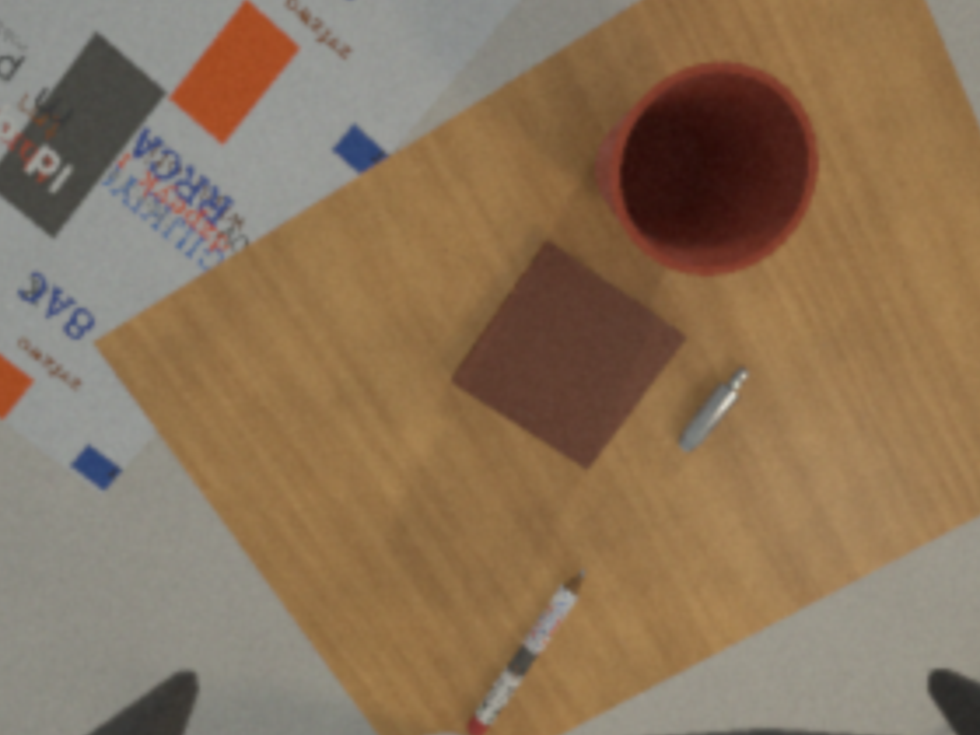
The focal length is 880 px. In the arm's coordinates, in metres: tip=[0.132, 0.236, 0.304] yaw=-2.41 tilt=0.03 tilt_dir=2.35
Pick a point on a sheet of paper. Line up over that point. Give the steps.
Sheet of paper: at (110, 19)
Going straight down, the gripper lands at: (485, 318)
Error right in the picture: about -0.149 m
Error up in the picture: about 0.119 m
Picture right, in the arm's axes = (cos(yaw), sin(yaw)) = (cos(-2.41), sin(-2.41)) = (-0.744, -0.668)
Picture up, in the arm's axes = (-sin(yaw), cos(yaw)) = (0.668, -0.744)
Move = error right * picture right + error up * picture up = -0.149 * (-0.744, -0.668) + 0.119 * (0.668, -0.744) = (0.190, 0.011) m
Goal = tip + move = (0.132, 0.236) + (0.190, 0.011) = (0.322, 0.247) m
Length of the move = sqrt(0.190^2 + 0.011^2) = 0.190 m
Lined up to begin with (within 0.02 m)? 0.190 >= 0.02, so no
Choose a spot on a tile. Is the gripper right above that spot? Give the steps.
Tile: at (568, 355)
Going straight down, the gripper lands at: (485, 318)
Error right in the picture: about 0.035 m
Error up in the picture: about -0.014 m
Picture right, in the arm's axes = (cos(yaw), sin(yaw)) = (cos(-2.41), sin(-2.41)) = (-0.744, -0.668)
Picture up, in the arm's axes = (-sin(yaw), cos(yaw)) = (0.668, -0.744)
Move = error right * picture right + error up * picture up = 0.035 * (-0.744, -0.668) + (-0.014) * (0.668, -0.744) = (-0.035, -0.013) m
Goal = tip + move = (0.132, 0.236) + (-0.035, -0.013) = (0.097, 0.223) m
Length of the move = sqrt((-0.035)^2 + (-0.013)^2) = 0.037 m
Lined up (within 0.02 m)? 0.037 >= 0.02, so no
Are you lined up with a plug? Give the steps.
Plug: at (712, 411)
Going straight down, the gripper lands at: (485, 318)
Error right in the picture: about 0.098 m
Error up in the picture: about -0.039 m
Picture right, in the arm's axes = (cos(yaw), sin(yaw)) = (cos(-2.41), sin(-2.41)) = (-0.744, -0.668)
Picture up, in the arm's axes = (-sin(yaw), cos(yaw)) = (0.668, -0.744)
Move = error right * picture right + error up * picture up = 0.098 * (-0.744, -0.668) + (-0.039) * (0.668, -0.744) = (-0.099, -0.036) m
Goal = tip + move = (0.132, 0.236) + (-0.099, -0.036) = (0.033, 0.200) m
Length of the move = sqrt((-0.099)^2 + (-0.036)^2) = 0.105 m
Lined up (within 0.02 m)? 0.105 >= 0.02, so no
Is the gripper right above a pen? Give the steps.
Pen: at (526, 656)
Going straight down, the gripper lands at: (485, 318)
Error right in the picture: about 0.021 m
Error up in the picture: about -0.158 m
Picture right, in the arm's axes = (cos(yaw), sin(yaw)) = (cos(-2.41), sin(-2.41)) = (-0.744, -0.668)
Picture up, in the arm's axes = (-sin(yaw), cos(yaw)) = (0.668, -0.744)
Move = error right * picture right + error up * picture up = 0.021 * (-0.744, -0.668) + (-0.158) * (0.668, -0.744) = (-0.121, 0.104) m
Goal = tip + move = (0.132, 0.236) + (-0.121, 0.104) = (0.011, 0.340) m
Length of the move = sqrt((-0.121)^2 + 0.104^2) = 0.160 m
Lined up (within 0.02 m)? 0.160 >= 0.02, so no
